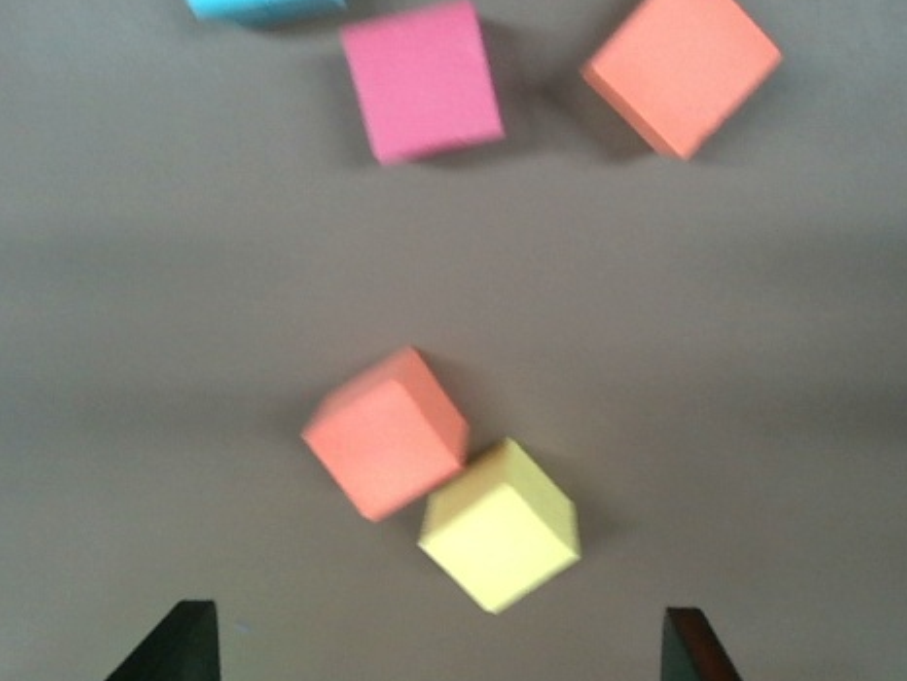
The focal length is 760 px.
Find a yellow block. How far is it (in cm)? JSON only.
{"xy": [499, 526], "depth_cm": 41.2}
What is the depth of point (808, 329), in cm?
43.3
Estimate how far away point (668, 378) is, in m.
0.445
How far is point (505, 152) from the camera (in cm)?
40.8
